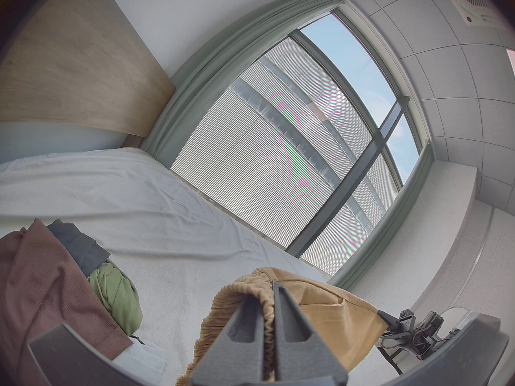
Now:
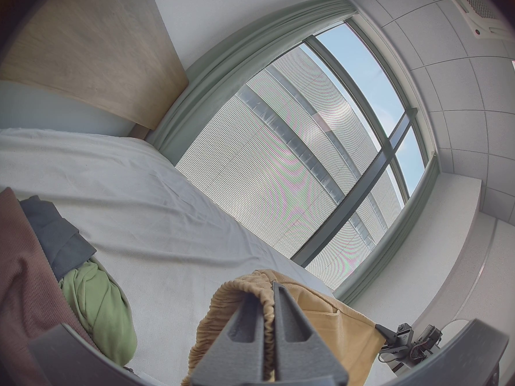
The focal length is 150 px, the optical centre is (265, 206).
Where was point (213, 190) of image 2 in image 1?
[210, 186]
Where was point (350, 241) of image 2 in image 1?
[349, 224]
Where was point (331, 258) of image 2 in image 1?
[330, 244]
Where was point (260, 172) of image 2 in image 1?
[254, 165]
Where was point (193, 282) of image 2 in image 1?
[187, 274]
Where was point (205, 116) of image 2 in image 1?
[195, 117]
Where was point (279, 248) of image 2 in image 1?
[277, 237]
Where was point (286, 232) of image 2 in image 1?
[284, 221]
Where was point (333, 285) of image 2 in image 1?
[334, 269]
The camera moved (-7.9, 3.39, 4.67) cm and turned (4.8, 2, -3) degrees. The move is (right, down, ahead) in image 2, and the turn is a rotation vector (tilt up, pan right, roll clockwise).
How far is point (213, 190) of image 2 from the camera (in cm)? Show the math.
Match in image 1: (210, 186)
Lens distortion: small
With the camera's turn undone = (210, 186) rotated by (-4.8, -2, 3) degrees = (205, 195)
Parallax in x = 205 - 213 = -8 px, too small to triangulate
Estimated depth ≈ 108.3 cm
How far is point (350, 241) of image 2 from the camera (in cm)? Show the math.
Match in image 1: (349, 224)
Lens distortion: too large to triangulate
Estimated depth ≈ 147.4 cm
